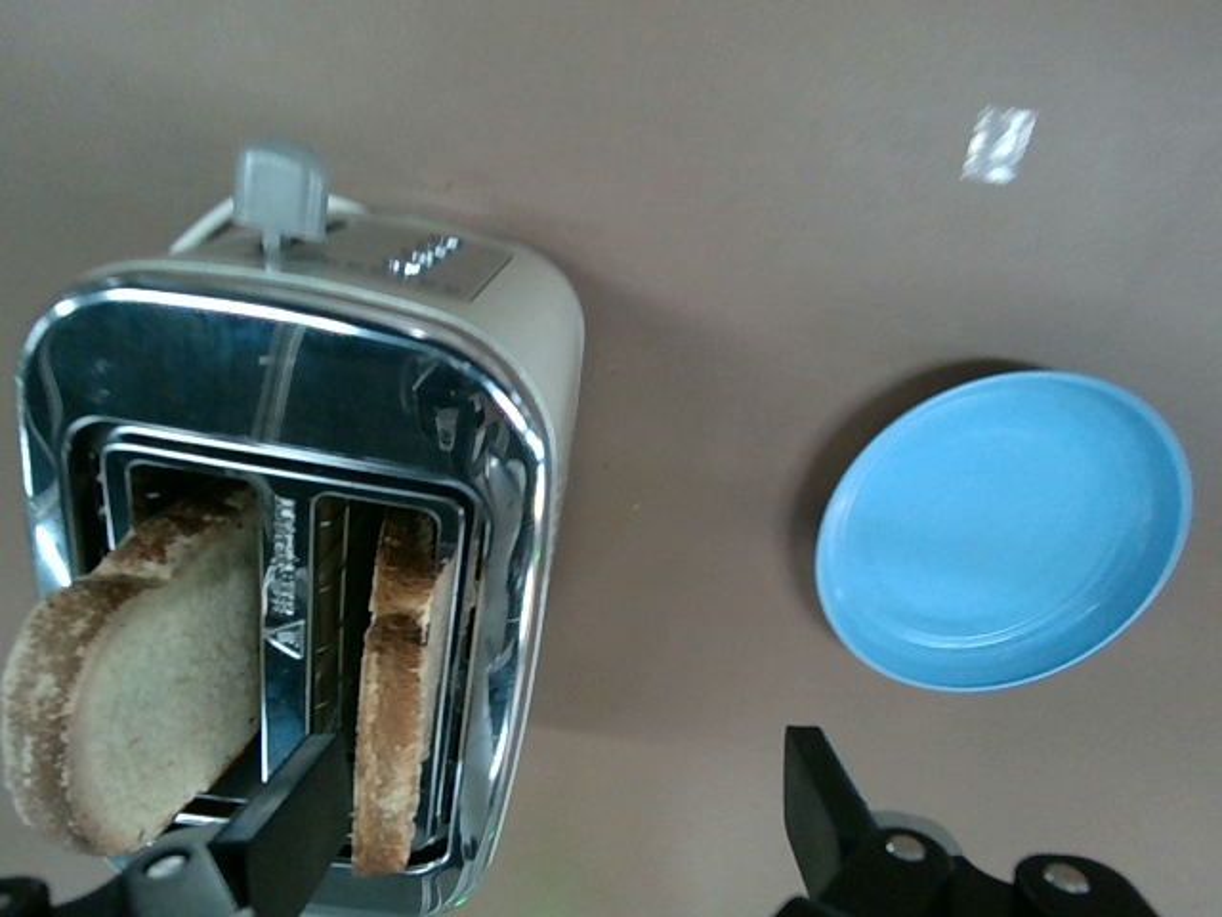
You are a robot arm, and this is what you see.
the bread slice seen at (x=128, y=696) camera distance (millimetres):
202
the blue plate_width (millimetres):
200
dist the toaster seen at (x=350, y=362) to the bread slice seen at (x=128, y=696) (millimetres):
112
foreground pick, the toaster vs the blue plate:
toaster
